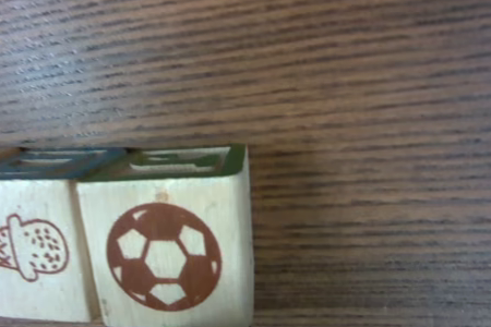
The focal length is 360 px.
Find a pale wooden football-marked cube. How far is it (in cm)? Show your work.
Position in the image: (166, 198)
Endpoints: (88, 246), (251, 237)
Span in pixels = sqrt((251 - 88)^2 + (246 - 237)^2) = 163 px
Physical span: about 3.0 cm
Distance = focal length * physical span / span in pixels = 360 * 3.0 / 163 = 6.6 cm
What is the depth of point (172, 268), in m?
0.064
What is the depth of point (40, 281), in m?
0.070
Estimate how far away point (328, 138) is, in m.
0.084
